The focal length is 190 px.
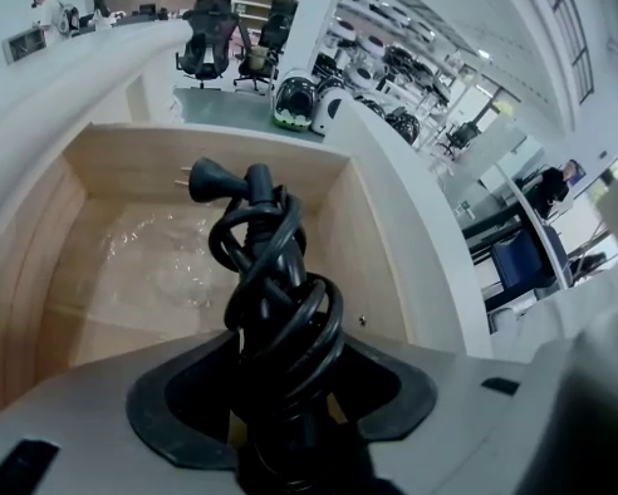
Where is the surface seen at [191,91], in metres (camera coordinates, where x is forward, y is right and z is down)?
(1.480, -1.251, -1.768)

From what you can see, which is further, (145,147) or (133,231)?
(133,231)

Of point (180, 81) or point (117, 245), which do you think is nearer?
point (117, 245)

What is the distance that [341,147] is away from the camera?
17.1 cm

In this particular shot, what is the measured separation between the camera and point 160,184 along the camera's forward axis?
13.0 cm

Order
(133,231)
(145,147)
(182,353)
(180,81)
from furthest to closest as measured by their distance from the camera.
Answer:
(180,81), (133,231), (145,147), (182,353)

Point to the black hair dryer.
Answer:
[278,312]

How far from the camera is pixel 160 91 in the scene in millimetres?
130

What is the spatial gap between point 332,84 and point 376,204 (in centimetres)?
186.3

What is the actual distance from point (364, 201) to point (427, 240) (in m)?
0.054

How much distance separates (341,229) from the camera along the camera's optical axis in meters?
0.160

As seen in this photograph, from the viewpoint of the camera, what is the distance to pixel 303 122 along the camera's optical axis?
4.514ft

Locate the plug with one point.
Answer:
[209, 181]

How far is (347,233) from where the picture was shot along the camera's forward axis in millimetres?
151

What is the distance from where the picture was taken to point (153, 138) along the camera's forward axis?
3.80 inches

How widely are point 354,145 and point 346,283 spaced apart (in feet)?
0.380

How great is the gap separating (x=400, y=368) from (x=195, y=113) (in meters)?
2.049

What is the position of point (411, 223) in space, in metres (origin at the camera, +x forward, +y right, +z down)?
(0.102, 0.058, -0.013)

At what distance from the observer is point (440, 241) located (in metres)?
0.094
